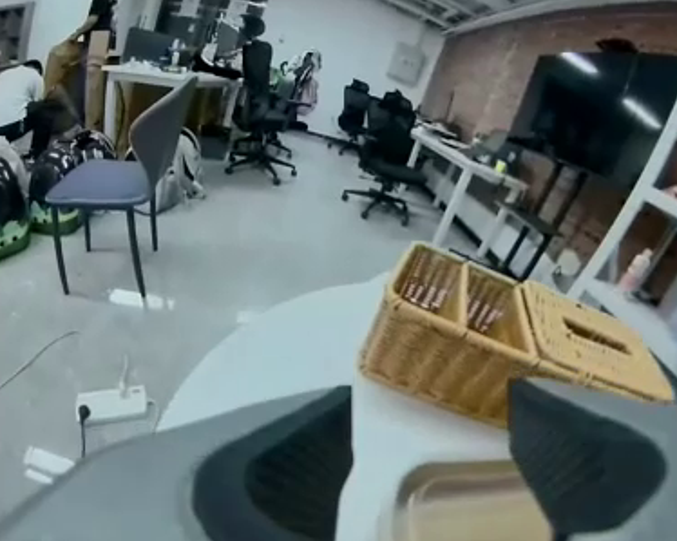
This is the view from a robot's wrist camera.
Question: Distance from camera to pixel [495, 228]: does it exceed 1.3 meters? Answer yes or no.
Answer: yes

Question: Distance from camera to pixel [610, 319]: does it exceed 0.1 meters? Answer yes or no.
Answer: yes

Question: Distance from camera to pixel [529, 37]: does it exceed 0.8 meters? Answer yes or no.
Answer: yes

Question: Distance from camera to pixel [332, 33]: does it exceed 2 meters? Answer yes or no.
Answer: yes

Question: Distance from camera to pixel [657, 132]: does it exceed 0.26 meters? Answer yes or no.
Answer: yes

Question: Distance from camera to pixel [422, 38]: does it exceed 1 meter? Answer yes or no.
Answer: yes

